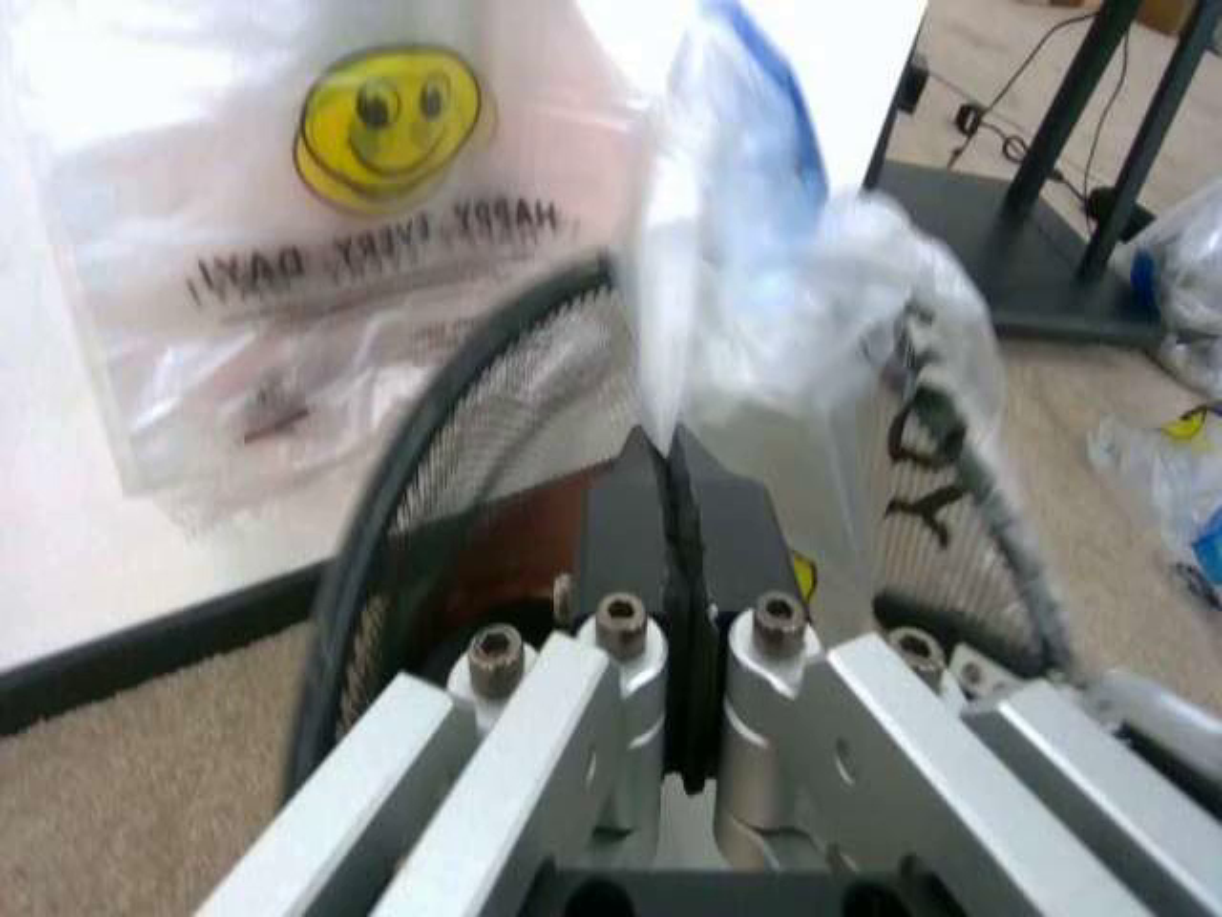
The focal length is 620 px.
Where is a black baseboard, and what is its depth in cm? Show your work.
Pixel: (86, 673)
Opposite edges: (151, 621), (170, 671)
Size in pixels = √((170 − 151)² + (671 − 621)²) = 53 px
Physical size ≈ 4.1 cm
Distance from the camera = focal length × physical size / size in pixels = 620 × 4.1 / 53 = 48.0 cm
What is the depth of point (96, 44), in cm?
26.3
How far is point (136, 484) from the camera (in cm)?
33.5
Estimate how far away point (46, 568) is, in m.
0.421
